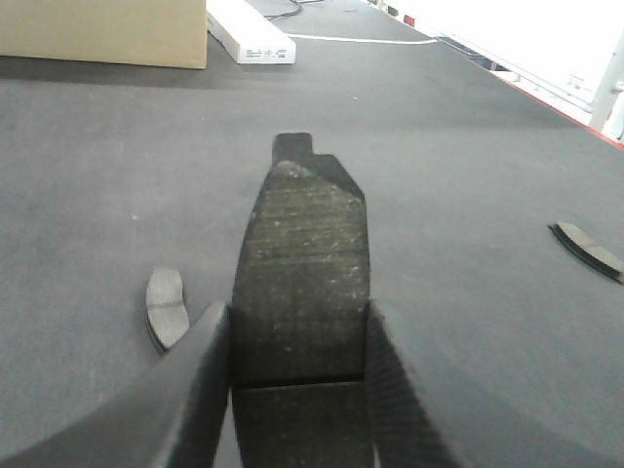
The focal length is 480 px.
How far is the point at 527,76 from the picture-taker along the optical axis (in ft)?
3.970

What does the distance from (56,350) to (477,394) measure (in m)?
0.394

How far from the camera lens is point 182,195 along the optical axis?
607 millimetres

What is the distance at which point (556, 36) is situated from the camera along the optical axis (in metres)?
1.126

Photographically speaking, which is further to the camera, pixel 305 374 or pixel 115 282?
pixel 115 282

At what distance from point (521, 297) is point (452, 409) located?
0.494 meters

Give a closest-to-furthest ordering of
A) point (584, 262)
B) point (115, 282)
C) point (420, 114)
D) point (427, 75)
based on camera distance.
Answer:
point (115, 282) → point (584, 262) → point (420, 114) → point (427, 75)

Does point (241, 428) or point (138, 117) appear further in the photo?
point (138, 117)

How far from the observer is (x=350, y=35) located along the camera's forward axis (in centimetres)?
146.0

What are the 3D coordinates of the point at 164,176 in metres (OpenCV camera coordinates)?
(-0.180, -0.049, 0.639)

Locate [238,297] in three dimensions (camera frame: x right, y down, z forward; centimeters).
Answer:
(-1.6, 2.2, 12.3)

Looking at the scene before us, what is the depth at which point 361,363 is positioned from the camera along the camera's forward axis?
0.402ft

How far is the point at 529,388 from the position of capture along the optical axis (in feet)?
1.377

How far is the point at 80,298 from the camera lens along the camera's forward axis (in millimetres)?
443

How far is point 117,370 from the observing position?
0.386m

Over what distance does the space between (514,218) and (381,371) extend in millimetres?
618

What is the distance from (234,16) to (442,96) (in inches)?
22.77

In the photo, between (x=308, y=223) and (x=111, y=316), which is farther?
(x=111, y=316)

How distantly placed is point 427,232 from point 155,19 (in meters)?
0.693

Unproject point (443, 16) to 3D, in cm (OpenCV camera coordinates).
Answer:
(46.6, -64.1, 156.6)

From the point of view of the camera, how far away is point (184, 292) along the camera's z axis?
18.35 inches

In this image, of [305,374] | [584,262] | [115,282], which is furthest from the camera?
[584,262]

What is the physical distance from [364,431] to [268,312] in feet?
0.135
